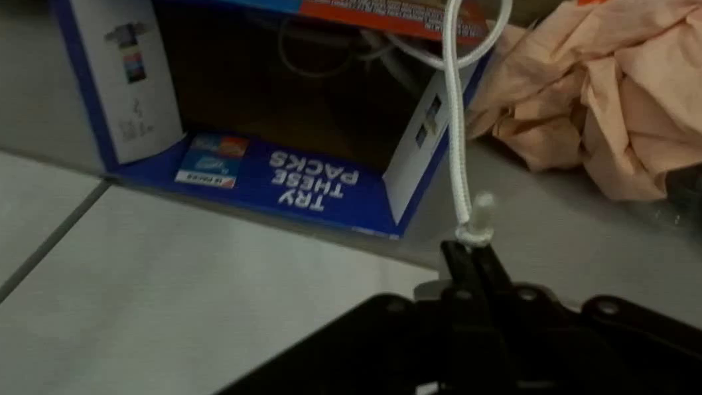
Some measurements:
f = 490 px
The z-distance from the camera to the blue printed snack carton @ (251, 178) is 39.8cm.
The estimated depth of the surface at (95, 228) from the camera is 34.9cm.
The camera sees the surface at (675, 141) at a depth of 39.3cm.
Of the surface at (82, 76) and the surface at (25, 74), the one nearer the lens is the surface at (82, 76).
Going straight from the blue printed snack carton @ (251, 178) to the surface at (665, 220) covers 42.4cm.
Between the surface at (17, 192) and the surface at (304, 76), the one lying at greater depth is the surface at (304, 76).
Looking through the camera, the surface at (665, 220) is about 49.5cm away.
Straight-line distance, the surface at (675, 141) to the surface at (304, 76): 35.6cm.
